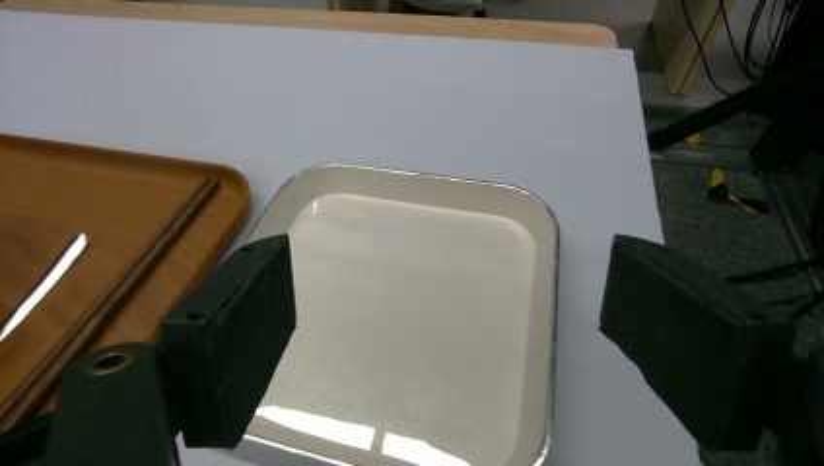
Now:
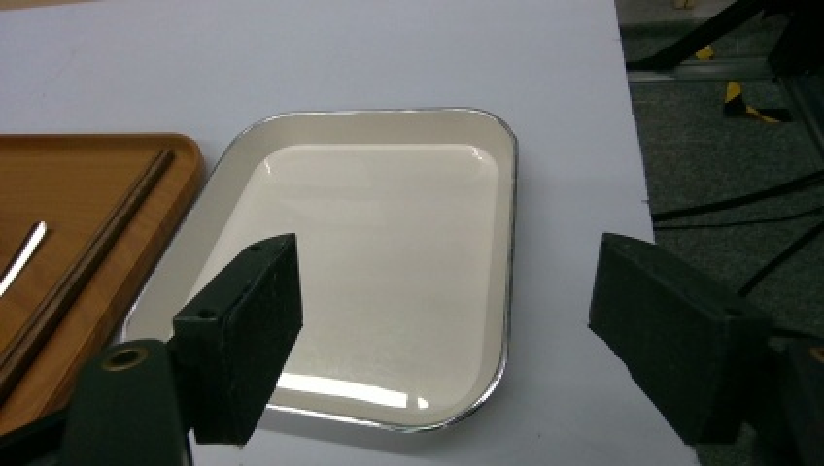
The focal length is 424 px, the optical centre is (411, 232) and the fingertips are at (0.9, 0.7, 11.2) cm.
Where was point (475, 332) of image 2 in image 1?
[514, 404]
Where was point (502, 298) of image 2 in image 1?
[545, 375]
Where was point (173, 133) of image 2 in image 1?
[223, 164]
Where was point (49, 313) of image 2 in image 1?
[87, 331]
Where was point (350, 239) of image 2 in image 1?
[392, 293]
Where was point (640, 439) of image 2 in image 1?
out of view
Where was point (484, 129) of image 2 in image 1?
[526, 207]
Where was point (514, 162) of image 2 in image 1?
[555, 244]
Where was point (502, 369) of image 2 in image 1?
[546, 447]
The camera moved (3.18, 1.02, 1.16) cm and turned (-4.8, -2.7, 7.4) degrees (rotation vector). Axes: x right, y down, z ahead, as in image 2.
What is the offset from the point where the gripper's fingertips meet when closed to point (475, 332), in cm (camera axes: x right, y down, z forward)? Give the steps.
Same point in image 1: (514, 404)
Lens distortion: small
Without the rotation = (514, 404) rotated by (4.8, 2.7, -7.4) degrees = (551, 350)
Shift in x = 551 - 475 = 76 px
Pixels from centre = 551 - 411 = 140 px
Depth = (focal length * move right - pixels from centre * move ahead) / shift = (424 * 3.18 - 140 * 1.16) / 76 = (1348.32 - 162.4) / 76 = 1185.92 / 76 = 15.6 cm
Right of the camera = (x - centre x) * depth / focal length = (475 - 411) * 15.6 / 424 = 2.4 cm
Down from the camera = (y - centre y) * depth / focal length = (332 - 232) * 15.6 / 424 = 3.7 cm
Offset = (right, down, depth) - fingertips = (2.4, 3.7, 15.6) - (0.9, 0.7, 11.2) = (1.5, 3.0, 4.4) cm
If I closed now, would that point be between the fingertips? no
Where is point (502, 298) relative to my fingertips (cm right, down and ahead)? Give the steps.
Same point in image 1: (545, 375)
Lens distortion: small
Without the rotation = (545, 375) rotated by (4.8, 2.7, -7.4) degrees = (579, 319)
Shift in x = 579 - 502 = 77 px
Pixels from centre = 579 - 411 = 168 px
Depth = (focal length * move right - pixels from centre * move ahead) / shift = (424 * 3.18 - 168 * 1.16) / 77 = (1348.32 - 194.88) / 77 = 1153.44 / 77 = 15.0 cm
Right of the camera = (x - centre x) * depth / focal length = (502 - 411) * 15.0 / 424 = 3.2 cm
Down from the camera = (y - centre y) * depth / focal length = (298 - 232) * 15.0 / 424 = 2.3 cm
Offset = (right, down, depth) - fingertips = (3.2, 2.3, 15.0) - (0.9, 0.7, 11.2) = (2.3, 1.6, 3.8) cm
If I closed now, would that point be between the fingertips? no
